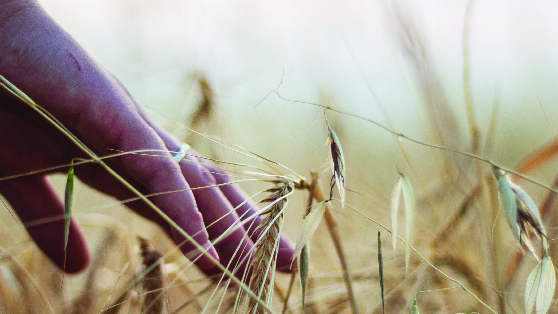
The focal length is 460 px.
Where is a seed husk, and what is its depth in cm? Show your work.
Position in the image: (409, 214)
Opposite edges: (401, 174), (406, 273)
Size in pixels = √((406 - 401)² + (273 - 174)²) = 99 px
Physical size ≈ 3.7 cm
Depth = focal length · physical size / size in pixels = 460 · 3.7 / 99 = 17.2 cm
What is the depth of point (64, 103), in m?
0.243
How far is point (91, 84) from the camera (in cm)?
24.4
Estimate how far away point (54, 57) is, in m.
0.243
